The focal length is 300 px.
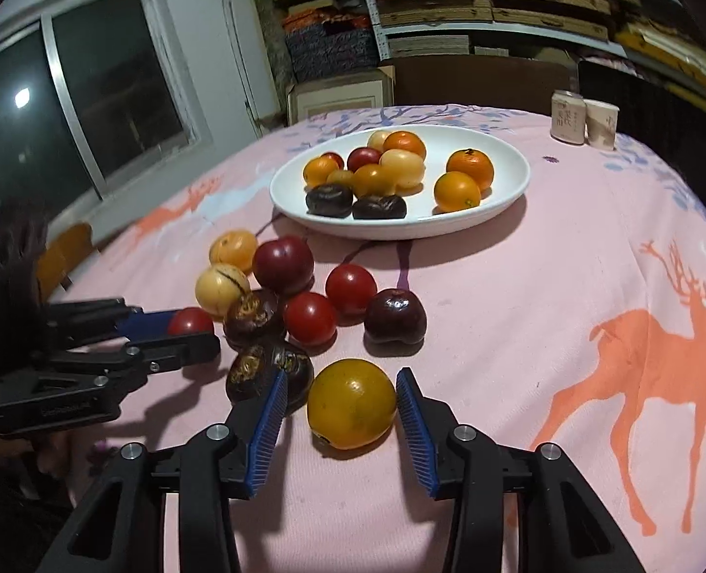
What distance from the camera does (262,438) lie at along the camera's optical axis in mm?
78

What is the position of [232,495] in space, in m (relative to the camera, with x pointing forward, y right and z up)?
(0.060, -0.031, -0.054)

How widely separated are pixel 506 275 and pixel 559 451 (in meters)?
0.137

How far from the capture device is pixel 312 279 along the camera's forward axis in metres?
0.213

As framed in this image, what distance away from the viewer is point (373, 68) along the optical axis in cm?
126.8

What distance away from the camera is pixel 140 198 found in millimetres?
1050

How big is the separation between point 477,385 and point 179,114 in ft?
5.402

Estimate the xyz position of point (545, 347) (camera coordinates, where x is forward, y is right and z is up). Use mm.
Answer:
(134, 103, -31)

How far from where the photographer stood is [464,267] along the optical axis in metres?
0.194

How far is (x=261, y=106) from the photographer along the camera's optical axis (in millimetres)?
1426

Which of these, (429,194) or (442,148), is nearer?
(429,194)

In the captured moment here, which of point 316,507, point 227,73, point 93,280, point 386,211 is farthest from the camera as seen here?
point 227,73

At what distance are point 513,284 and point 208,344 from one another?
184 mm

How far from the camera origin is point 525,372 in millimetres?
127

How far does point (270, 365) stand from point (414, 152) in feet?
0.828

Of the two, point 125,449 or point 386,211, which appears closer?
point 125,449

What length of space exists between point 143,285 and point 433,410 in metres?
0.294

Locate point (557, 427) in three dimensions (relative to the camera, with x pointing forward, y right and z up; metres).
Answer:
(0.100, 0.092, -0.061)

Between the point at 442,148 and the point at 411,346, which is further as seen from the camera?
the point at 442,148

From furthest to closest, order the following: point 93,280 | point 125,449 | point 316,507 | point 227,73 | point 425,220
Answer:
point 227,73 → point 93,280 → point 425,220 → point 316,507 → point 125,449

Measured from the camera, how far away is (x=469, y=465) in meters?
0.063

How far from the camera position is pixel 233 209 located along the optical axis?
33.8 cm

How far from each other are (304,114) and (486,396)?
1719mm
